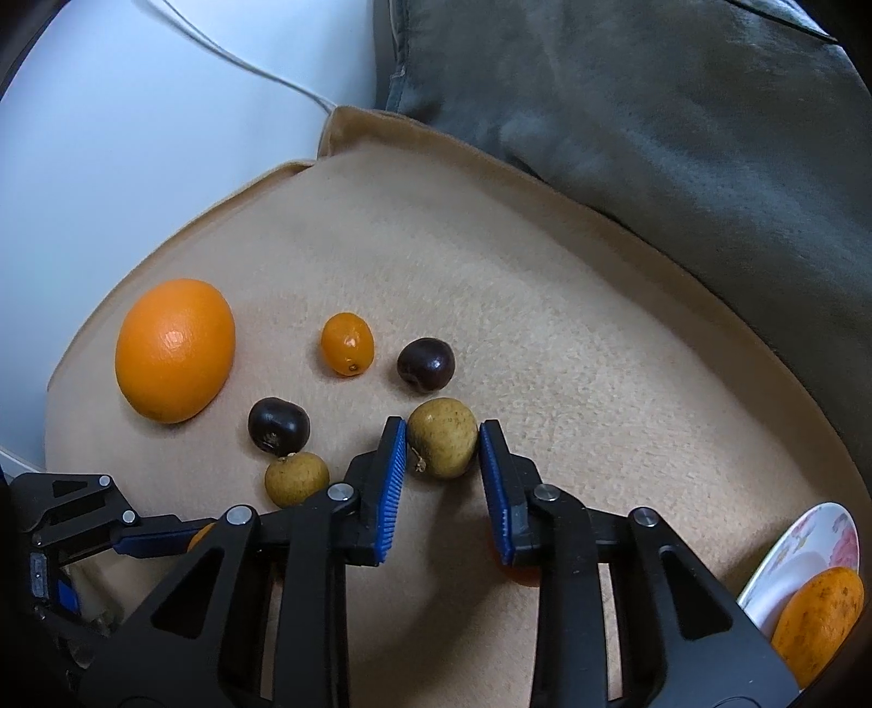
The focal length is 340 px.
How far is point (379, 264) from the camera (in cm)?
18.1
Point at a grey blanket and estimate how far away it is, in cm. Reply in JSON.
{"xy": [673, 102], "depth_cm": 9.1}
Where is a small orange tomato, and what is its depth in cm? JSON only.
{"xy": [346, 337], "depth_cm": 13.9}
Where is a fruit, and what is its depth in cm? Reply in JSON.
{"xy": [177, 337], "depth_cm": 11.5}
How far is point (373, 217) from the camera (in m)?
0.202
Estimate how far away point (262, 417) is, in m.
0.119
